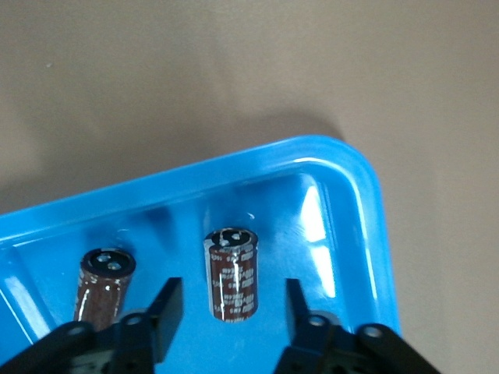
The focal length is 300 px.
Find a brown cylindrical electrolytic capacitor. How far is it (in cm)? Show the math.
Location: (231, 273)
Edge pixels: (230, 227), (231, 322)
Size in pixels = √((231 − 230)² + (322 − 227)²) = 95 px
Actual size ≈ 5.2 cm
Distance from the camera = focal length × actual size / size in pixels = 300 × 5.2 / 95 = 16.4 cm
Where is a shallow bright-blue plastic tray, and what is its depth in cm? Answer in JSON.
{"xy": [366, 234], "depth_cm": 15.2}
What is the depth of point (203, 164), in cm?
14.1
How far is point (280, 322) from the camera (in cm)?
20.3
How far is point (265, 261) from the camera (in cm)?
18.8
